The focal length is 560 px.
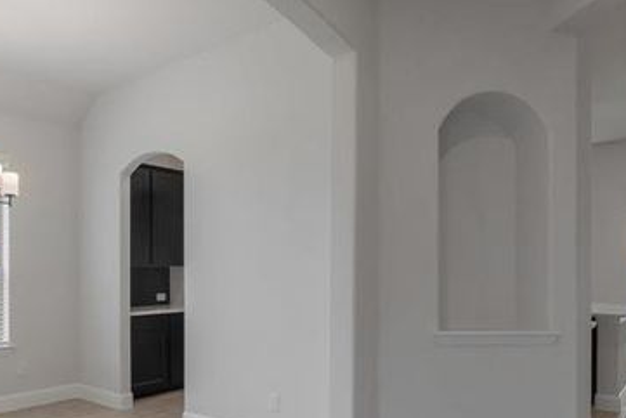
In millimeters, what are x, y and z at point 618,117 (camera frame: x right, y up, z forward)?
(3584, 1027, 7321)

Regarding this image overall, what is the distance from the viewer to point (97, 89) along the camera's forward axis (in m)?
5.26

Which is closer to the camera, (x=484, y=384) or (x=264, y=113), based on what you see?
(x=484, y=384)

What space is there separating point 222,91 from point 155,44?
0.64 meters

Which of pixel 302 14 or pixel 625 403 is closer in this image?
pixel 302 14

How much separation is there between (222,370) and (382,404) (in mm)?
1503

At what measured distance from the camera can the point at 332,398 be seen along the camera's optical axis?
3.08m

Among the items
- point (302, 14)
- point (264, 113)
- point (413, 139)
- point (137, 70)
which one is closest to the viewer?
point (302, 14)

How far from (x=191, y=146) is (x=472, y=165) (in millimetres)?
2199

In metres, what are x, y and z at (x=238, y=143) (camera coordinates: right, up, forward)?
(-0.61, 0.47, 4.30)

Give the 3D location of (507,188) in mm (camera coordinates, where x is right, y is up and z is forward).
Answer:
(1200, 98, 3759)

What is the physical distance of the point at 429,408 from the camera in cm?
321

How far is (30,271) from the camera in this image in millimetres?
5073

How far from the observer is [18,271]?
4980 millimetres

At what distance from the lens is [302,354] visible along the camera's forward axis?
12.4 ft

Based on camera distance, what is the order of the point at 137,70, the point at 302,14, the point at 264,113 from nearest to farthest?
the point at 302,14
the point at 264,113
the point at 137,70

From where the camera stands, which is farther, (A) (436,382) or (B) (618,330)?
(B) (618,330)

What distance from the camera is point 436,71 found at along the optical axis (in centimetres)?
344

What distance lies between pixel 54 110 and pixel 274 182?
2.62 m

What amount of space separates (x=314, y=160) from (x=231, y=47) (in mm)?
1226

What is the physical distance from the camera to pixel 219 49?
4.48 m

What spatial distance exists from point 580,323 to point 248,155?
2.45 meters

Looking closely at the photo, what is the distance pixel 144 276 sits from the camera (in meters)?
5.94
